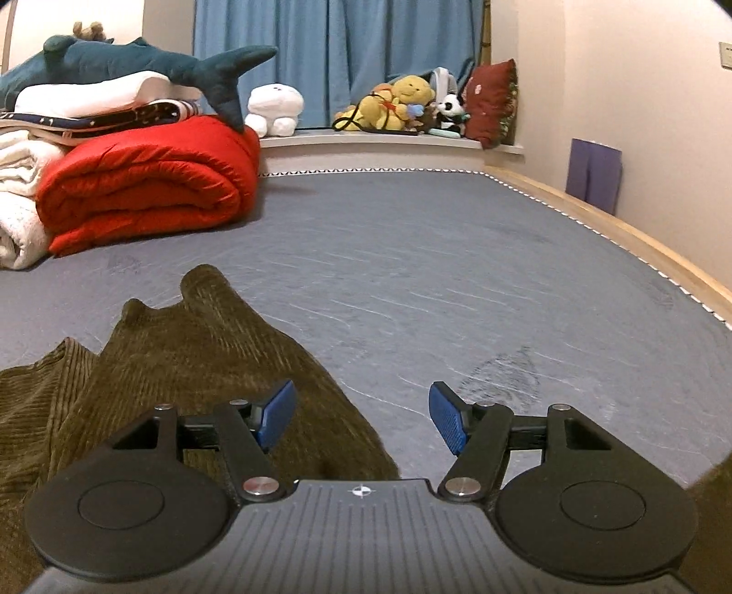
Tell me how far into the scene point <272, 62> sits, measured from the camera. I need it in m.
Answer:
It's 1.423 metres away.
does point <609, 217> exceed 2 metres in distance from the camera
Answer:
No.
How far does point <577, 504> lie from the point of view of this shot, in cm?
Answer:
Looks like 4.6 centimetres.
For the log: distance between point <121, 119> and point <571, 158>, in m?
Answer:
1.380 metres
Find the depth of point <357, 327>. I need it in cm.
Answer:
I'd estimate 37.8 centimetres.
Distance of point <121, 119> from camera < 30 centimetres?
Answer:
No.
